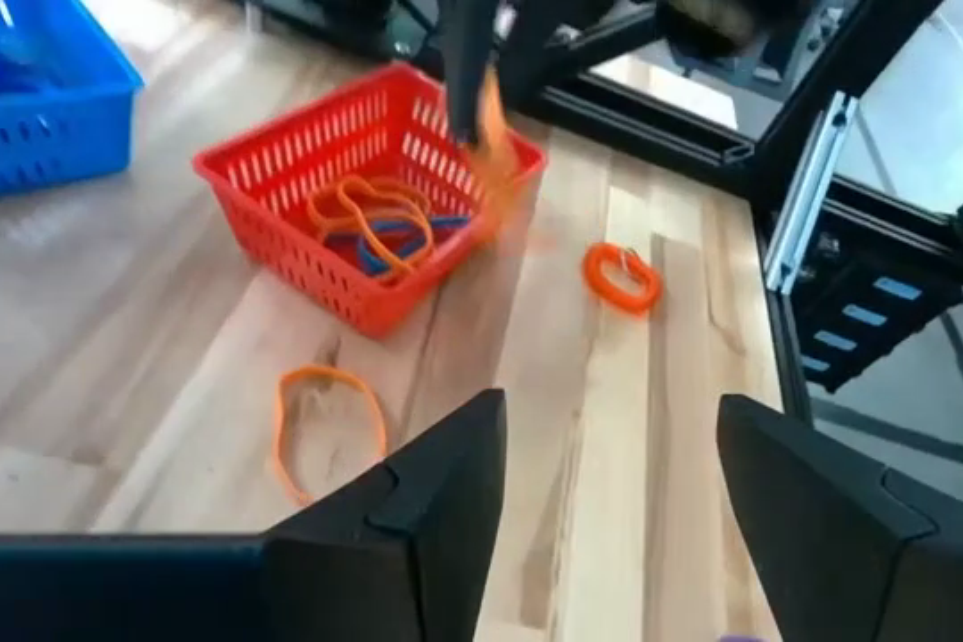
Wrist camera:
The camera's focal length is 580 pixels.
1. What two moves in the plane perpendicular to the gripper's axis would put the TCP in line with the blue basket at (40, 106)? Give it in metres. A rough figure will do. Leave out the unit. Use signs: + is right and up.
-0.24, 0.06
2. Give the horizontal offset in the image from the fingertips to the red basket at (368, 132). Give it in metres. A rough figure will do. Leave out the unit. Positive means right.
-0.13
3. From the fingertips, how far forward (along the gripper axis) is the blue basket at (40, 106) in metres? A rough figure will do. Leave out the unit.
0.17
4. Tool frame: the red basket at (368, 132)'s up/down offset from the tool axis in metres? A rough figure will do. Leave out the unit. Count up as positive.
0.05
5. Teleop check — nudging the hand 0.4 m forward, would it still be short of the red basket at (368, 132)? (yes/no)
No
